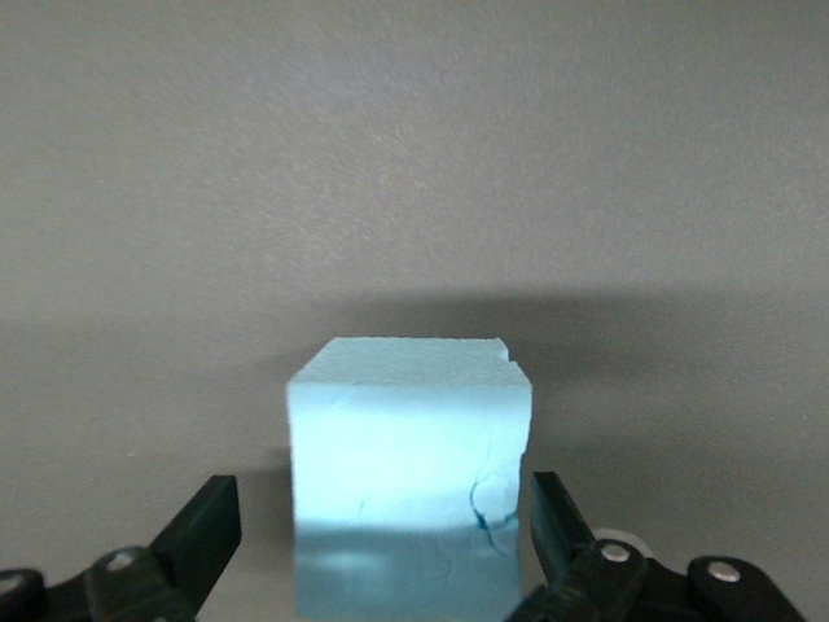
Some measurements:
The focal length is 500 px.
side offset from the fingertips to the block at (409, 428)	right: 0.8 cm
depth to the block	11.4 cm
